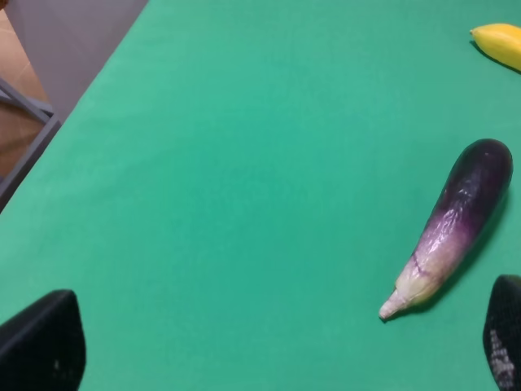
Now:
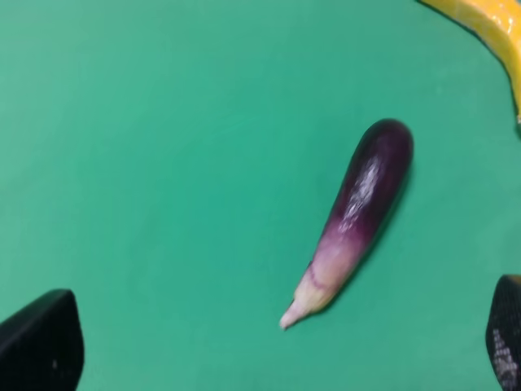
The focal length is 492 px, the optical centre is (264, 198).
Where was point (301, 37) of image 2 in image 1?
[402, 83]
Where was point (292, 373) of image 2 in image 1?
[391, 367]
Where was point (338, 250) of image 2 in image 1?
[443, 239]
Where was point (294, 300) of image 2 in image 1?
[395, 288]
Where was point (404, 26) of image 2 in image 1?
[495, 84]
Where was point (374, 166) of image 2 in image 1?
[478, 170]
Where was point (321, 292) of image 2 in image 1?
[425, 279]
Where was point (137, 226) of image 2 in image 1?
[247, 209]
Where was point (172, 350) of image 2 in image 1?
[269, 323]
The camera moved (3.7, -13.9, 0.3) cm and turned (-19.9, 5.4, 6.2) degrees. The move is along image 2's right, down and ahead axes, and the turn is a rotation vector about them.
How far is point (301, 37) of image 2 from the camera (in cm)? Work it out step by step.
Same point in image 1: (402, 83)
Lens distortion: small
With the camera's turn undone = (402, 83) rotated by (19.9, -5.4, -6.2) degrees = (346, -132)
Shift in y = -132 - 37 = -169 px
Pixels from centre = -132 - 198 = -330 px
Depth = (focal length * move down - pixels from centre * move ahead) / shift = (492 * (-13.9) - (-330) * 0.3) / (-169) = (-6838.8 - (-99)) / (-169) = -6739.8 / (-169) = 39.9 cm
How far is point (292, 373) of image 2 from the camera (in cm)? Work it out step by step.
Same point in image 1: (391, 367)
Lens distortion: small
With the camera's turn undone = (391, 367) rotated by (19.9, -5.4, -6.2) degrees = (345, 178)
Shift in y = 178 - 373 = -195 px
Pixels from centre = 178 - 198 = -20 px
Depth = (focal length * move down - pixels from centre * move ahead) / shift = (492 * (-13.9) - (-20) * 0.3) / (-195) = (-6838.8 - (-6)) / (-195) = -6832.8 / (-195) = 35.0 cm
